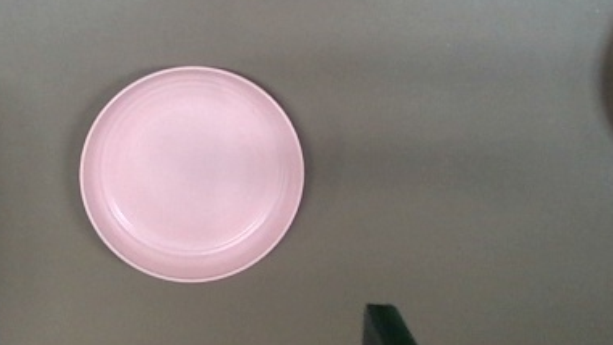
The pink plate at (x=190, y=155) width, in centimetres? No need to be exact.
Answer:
Approximately 20 cm.
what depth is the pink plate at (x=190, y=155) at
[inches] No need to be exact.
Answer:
That's 22 in.
